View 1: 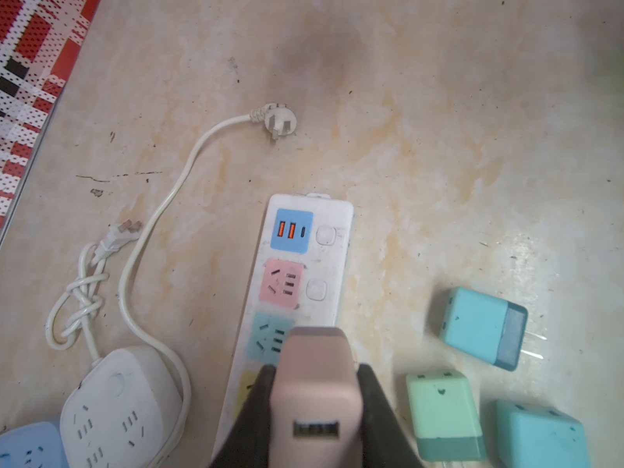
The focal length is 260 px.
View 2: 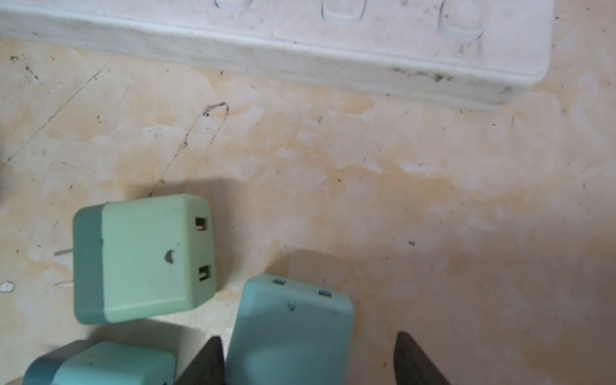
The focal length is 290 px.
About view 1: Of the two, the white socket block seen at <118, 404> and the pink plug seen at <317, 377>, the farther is the white socket block.
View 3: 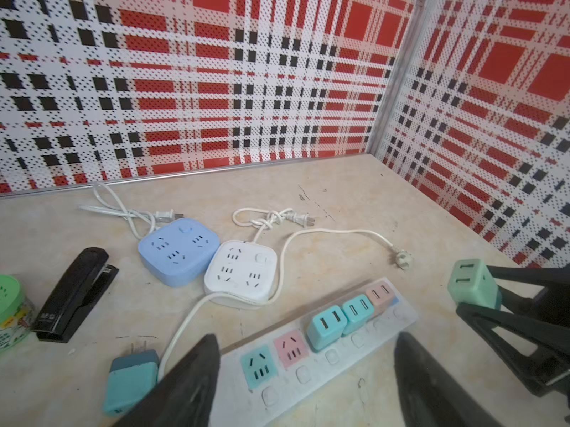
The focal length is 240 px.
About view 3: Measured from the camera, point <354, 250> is 0.48 m away.
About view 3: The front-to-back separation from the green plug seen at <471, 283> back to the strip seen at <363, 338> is 0.12 m.
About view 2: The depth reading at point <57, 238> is 0.14 m.
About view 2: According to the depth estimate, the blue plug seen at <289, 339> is 0.10 m from the camera.
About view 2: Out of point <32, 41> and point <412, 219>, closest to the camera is point <412, 219>.
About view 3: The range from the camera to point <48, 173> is 0.52 m.
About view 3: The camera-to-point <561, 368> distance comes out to 0.16 m.
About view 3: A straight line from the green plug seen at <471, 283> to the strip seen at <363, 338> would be 0.16 m long.
